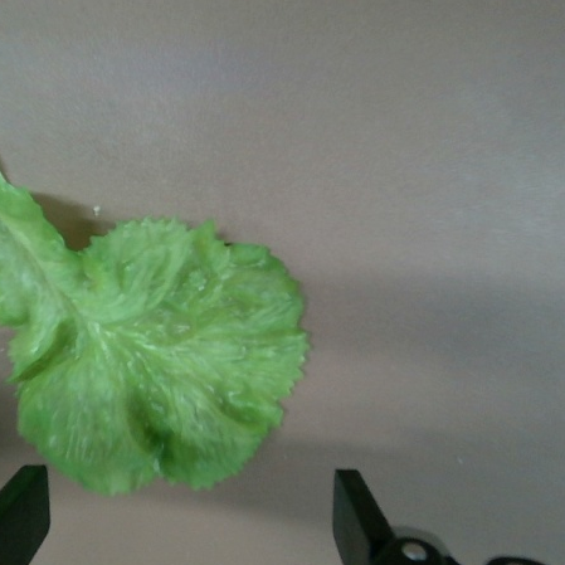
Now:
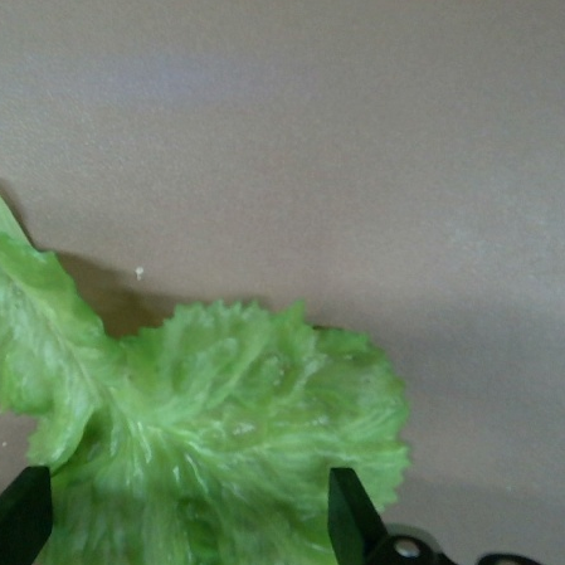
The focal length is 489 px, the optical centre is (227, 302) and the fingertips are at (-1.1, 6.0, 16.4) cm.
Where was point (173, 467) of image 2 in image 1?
[127, 361]
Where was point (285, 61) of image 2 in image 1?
[199, 36]
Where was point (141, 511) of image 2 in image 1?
[105, 396]
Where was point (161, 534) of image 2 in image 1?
[123, 413]
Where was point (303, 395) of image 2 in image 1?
[221, 296]
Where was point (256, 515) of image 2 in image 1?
[195, 394]
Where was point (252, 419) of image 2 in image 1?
[186, 321]
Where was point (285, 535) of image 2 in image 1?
[219, 408]
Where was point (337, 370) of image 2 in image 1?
[246, 275]
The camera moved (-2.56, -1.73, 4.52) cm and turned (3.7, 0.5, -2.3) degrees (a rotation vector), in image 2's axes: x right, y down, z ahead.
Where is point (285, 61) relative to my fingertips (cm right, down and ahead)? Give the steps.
In image 1: (199, 36)
Lens distortion: small
With the camera's turn undone = (199, 36) rotated by (-3.7, -0.5, 2.3) degrees = (205, 75)
Parallax in x = 205 - 285 = -80 px
Pixels from centre = 205 - 227 = -22 px
Depth = (focal length * move right - pixels from centre * move ahead) / parallax = (489 * (-2.56) - (-22) * 4.52) / (-80) = (-1251.84 - (-99.44)) / (-80) = -1152.4 / (-80) = 14.4 cm
Right of the camera = (x - centre x) * depth / focal length = (285 - 227) * 14.4 / 489 = 1.7 cm
Down from the camera = (y - centre y) * depth / focal length = (61 - 302) * 14.4 / 489 = -7.1 cm
Offset = (right, down, depth) - fingertips = (1.7, -7.1, 14.4) - (-1.1, 6.0, 16.4) = (2.8, -13.1, -2.0) cm
Would the fingertips close on that exact spot? no
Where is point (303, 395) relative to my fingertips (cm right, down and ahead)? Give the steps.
In image 1: (221, 296)
Lens distortion: small
With the camera's turn undone = (221, 296) rotated by (-3.7, -0.5, 2.3) degrees = (216, 327)
Parallax in x = 216 - 303 = -87 px
Pixels from centre = 216 - 227 = -11 px
Depth = (focal length * move right - pixels from centre * move ahead) / parallax = (489 * (-2.56) - (-11) * 4.52) / (-87) = (-1251.84 - (-49.72)) / (-87) = -1202.12 / (-87) = 13.8 cm
Right of the camera = (x - centre x) * depth / focal length = (303 - 227) * 13.8 / 489 = 2.1 cm
Down from the camera = (y - centre y) * depth / focal length = (395 - 302) * 13.8 / 489 = 2.6 cm
Offset = (right, down, depth) - fingertips = (2.1, 2.6, 13.8) - (-1.1, 6.0, 16.4) = (3.2, -3.4, -2.6) cm
Would the fingertips close on that exact spot? no
